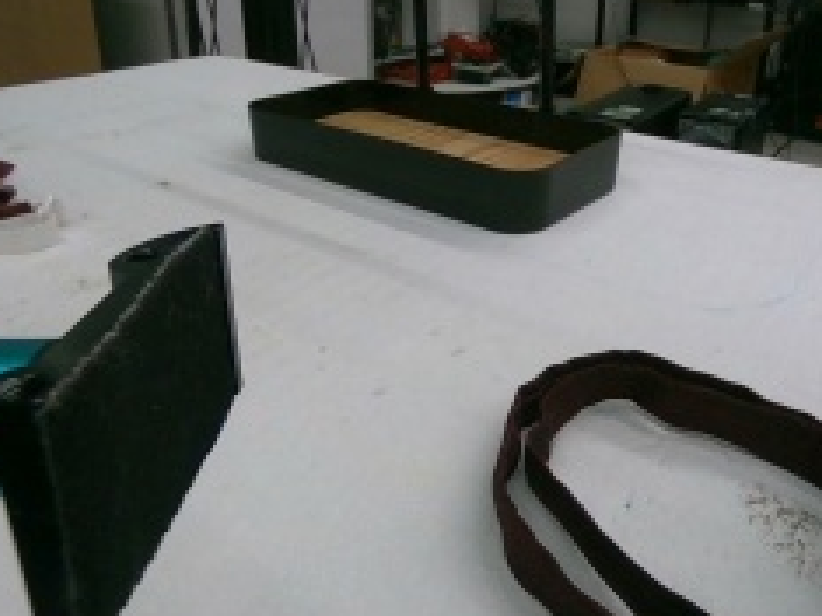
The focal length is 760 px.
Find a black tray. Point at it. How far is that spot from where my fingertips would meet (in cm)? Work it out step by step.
Where the fingertips would meet: pixel (525, 277), depth: about 11.2 cm
Black tray: pixel (512, 190), depth: about 33.3 cm
Forward = object depth - fingertip depth = 33.3 - 11.2 = 22.1 cm
Right of the fingertips: about 1.2 cm
Down from the fingertips: about -2.5 cm
Total distance = sqrt(forward^2 + right^2 + down^2) = sqrt(22.1^2 + 1.2^2 + (-2.5)^2) = 22.3 cm
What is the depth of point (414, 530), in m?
0.178
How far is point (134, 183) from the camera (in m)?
0.396
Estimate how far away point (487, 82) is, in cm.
293.9
